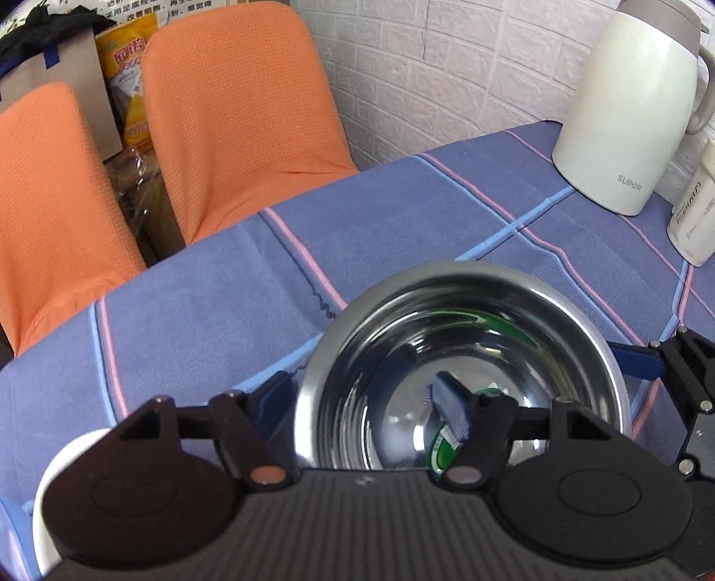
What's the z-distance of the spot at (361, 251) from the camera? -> 219 mm
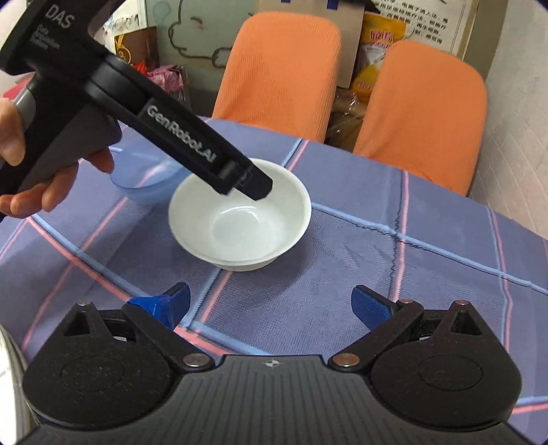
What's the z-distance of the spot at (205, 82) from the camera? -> 1356 mm
